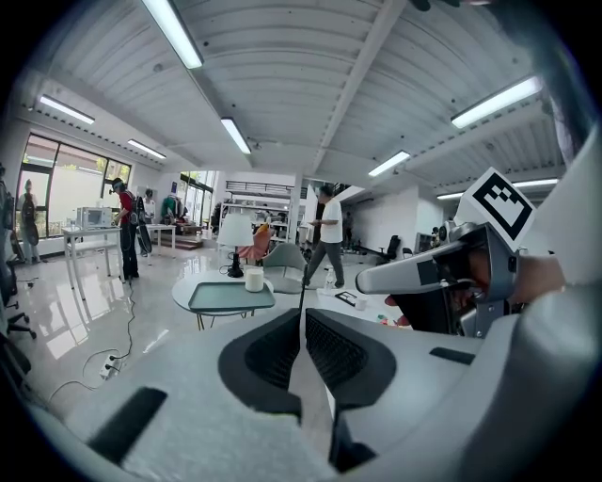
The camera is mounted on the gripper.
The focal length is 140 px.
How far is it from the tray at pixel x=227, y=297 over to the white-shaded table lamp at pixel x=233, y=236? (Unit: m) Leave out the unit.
0.31

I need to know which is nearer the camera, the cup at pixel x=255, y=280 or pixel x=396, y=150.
cup at pixel x=255, y=280

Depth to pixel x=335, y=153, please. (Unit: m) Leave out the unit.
3.03

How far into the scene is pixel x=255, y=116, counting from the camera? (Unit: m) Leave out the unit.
1.94

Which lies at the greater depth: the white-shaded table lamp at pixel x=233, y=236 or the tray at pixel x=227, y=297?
white-shaded table lamp

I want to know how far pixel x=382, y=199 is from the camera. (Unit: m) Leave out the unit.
4.86

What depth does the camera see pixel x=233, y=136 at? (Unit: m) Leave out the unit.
2.07

